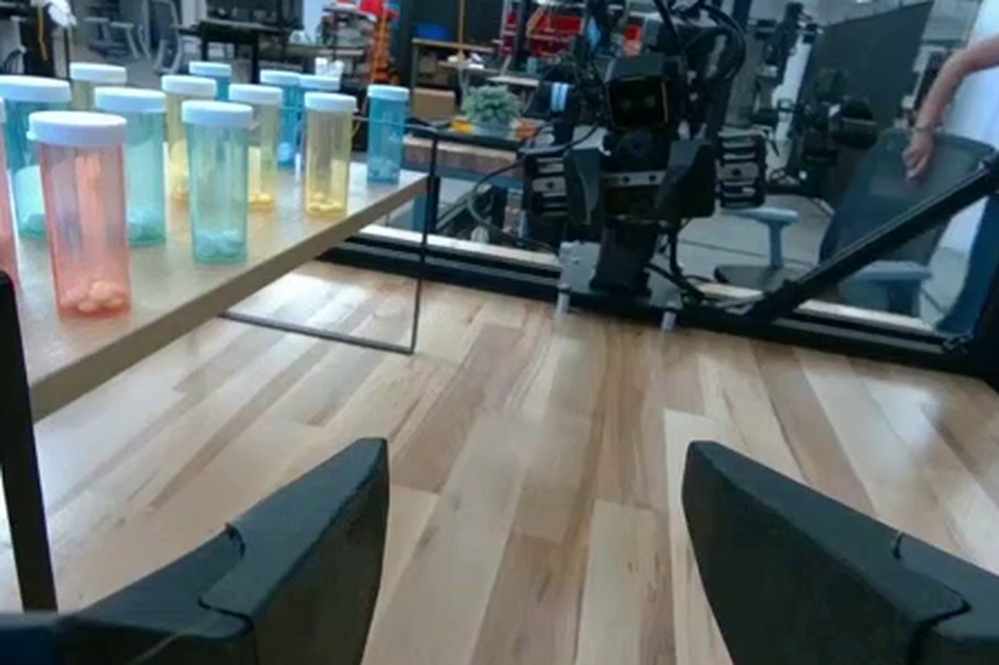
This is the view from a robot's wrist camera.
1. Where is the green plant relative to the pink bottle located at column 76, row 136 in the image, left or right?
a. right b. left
a
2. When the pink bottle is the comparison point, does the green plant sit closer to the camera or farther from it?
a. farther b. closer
a
